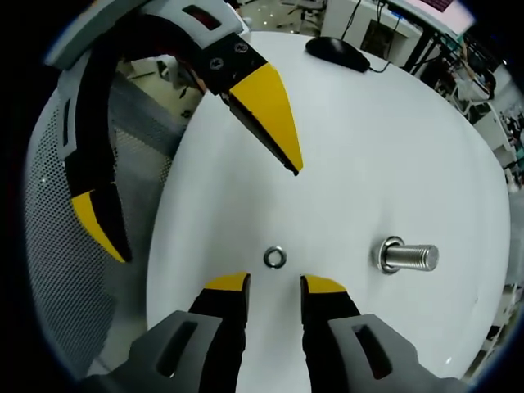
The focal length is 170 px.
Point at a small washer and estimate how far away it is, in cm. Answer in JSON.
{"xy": [275, 249], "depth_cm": 14.1}
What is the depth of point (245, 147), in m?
0.164
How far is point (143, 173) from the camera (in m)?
0.153
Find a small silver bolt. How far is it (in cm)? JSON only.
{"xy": [395, 255], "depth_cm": 10.8}
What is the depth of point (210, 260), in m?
0.140
